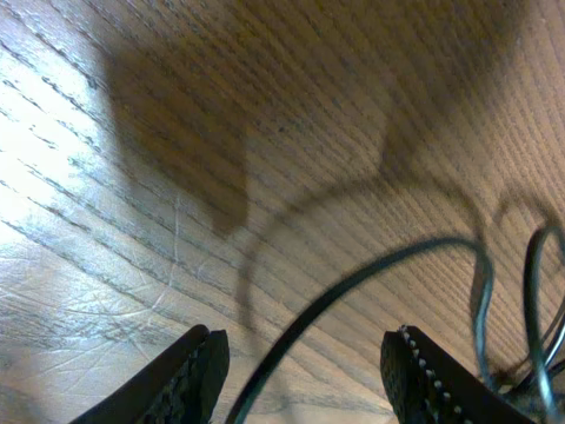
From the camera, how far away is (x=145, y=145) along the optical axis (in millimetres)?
97

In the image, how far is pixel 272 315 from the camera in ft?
0.45

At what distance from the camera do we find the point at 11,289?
106mm

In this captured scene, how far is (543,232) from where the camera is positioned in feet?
0.51

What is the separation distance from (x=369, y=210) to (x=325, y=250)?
20 millimetres

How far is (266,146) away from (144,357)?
0.08 metres

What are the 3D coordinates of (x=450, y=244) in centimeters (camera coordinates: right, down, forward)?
(6.5, 1.3, 14.4)

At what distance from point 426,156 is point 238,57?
0.219 ft

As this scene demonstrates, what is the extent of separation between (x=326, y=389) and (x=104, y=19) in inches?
6.12

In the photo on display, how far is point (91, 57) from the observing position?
8.6 cm

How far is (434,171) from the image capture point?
125mm

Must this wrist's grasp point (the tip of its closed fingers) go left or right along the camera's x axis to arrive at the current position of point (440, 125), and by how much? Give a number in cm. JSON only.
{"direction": "right", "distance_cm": 4.5}

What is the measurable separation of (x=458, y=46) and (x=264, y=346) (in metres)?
0.12

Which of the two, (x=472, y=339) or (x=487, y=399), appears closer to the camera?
(x=487, y=399)

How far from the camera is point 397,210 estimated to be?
0.422 ft

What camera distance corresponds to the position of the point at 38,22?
8.0 cm

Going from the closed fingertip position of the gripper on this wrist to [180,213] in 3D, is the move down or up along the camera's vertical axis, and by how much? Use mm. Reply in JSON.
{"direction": "up", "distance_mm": 33}

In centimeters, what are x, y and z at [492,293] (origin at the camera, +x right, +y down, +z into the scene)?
(9.5, 3.7, 16.7)

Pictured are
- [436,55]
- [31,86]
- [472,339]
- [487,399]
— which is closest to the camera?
[487,399]

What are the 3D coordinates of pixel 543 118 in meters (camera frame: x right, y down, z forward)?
(0.091, -0.033, 0.127)

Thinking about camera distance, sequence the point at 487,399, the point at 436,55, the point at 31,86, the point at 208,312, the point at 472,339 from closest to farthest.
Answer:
1. the point at 487,399
2. the point at 31,86
3. the point at 436,55
4. the point at 208,312
5. the point at 472,339

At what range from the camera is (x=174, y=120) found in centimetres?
9.6

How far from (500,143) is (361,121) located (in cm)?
5.5

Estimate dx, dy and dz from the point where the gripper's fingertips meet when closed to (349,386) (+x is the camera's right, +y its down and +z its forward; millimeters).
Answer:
(25, 45, 75)

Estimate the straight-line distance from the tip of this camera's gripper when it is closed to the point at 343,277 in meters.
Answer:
0.05

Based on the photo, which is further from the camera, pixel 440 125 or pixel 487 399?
pixel 440 125
